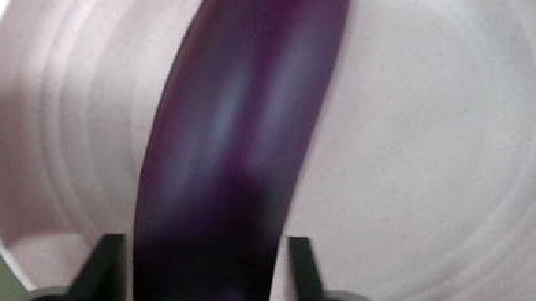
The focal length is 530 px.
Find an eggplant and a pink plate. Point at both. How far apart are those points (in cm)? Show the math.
Eggplant: at (241, 147), depth ≈ 11.8 cm
Pink plate: at (480, 93), depth ≈ 16.0 cm
Gap across the image ≈ 7.3 cm
Depth gap = 16.0 − 11.8 = 4.2 cm
Straight-line distance = √(gap across the image² + depth gap²) = √(7.3² + 4.2²) = 8.4 cm
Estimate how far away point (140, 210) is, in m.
0.13
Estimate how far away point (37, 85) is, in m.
0.15
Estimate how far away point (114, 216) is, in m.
0.18
